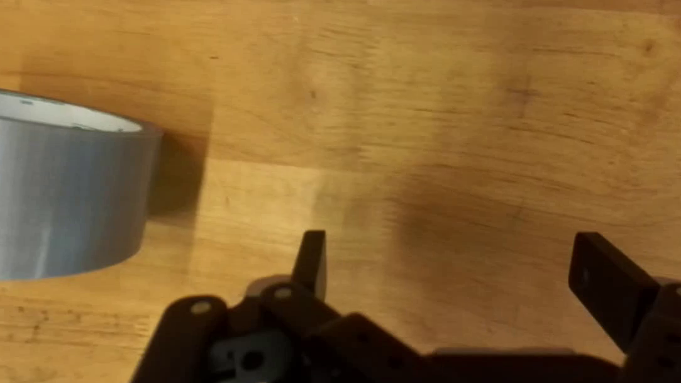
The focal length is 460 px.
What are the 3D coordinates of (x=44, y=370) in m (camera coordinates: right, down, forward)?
(-0.150, 0.091, 0.244)

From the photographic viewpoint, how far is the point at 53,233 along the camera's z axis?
0.527 ft

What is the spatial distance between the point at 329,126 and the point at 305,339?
12.5 centimetres

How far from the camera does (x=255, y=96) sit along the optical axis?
0.21 meters

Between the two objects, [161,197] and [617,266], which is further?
[161,197]

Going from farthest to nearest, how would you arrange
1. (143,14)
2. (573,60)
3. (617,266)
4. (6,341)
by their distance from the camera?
(6,341), (143,14), (573,60), (617,266)

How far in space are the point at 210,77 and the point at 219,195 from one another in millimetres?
54

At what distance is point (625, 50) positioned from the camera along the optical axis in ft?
0.61

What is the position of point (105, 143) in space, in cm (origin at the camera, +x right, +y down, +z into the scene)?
(-8.1, -1.7, 16.4)

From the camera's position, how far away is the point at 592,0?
185 millimetres

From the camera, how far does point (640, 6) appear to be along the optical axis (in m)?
0.18

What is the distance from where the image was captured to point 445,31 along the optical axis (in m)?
0.20

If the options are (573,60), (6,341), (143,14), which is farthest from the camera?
(6,341)

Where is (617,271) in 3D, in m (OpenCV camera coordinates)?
(0.080, 0.023, 0.130)

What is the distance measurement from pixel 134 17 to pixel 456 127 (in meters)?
0.15

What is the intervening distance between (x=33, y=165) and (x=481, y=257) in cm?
17.5

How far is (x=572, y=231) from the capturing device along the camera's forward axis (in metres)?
0.20

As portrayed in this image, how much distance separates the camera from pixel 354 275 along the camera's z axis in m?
0.22

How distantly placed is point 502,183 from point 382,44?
0.08 metres

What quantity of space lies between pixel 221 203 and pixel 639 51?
19.4 centimetres

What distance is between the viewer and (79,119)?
204 millimetres

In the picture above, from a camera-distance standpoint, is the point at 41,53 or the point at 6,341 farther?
the point at 6,341
